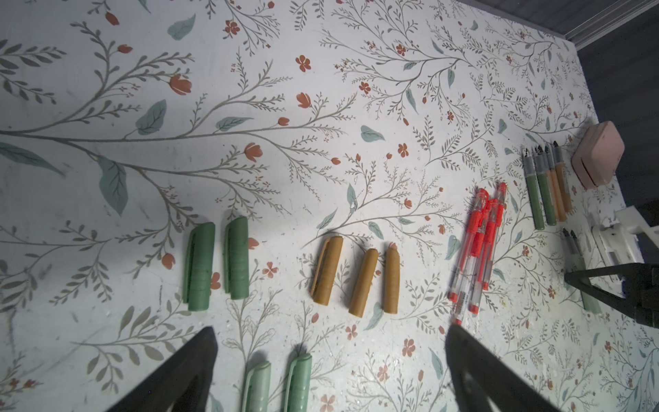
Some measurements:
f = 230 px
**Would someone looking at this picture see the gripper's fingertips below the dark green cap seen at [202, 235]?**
Yes.

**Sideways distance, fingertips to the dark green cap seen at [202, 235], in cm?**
Close to 9.2 cm to the left.

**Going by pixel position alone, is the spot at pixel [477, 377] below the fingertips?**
Yes.

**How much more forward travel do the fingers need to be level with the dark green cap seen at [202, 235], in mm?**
Estimated 78 mm.

